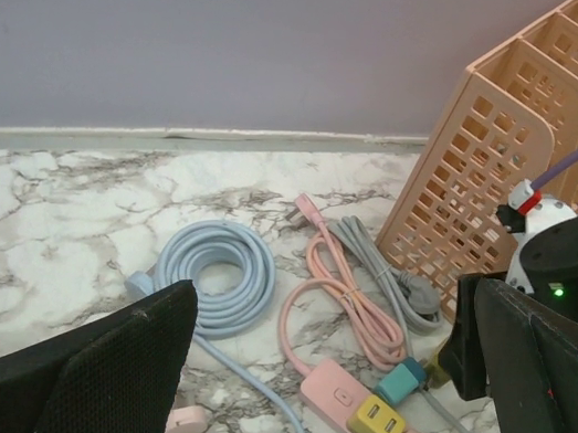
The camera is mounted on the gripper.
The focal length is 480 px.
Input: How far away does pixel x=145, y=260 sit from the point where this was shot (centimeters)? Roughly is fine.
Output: 53 cm
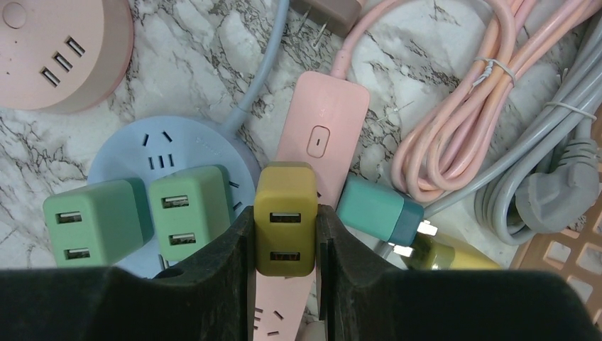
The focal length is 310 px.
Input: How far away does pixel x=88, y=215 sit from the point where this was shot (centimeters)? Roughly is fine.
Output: 14 cm
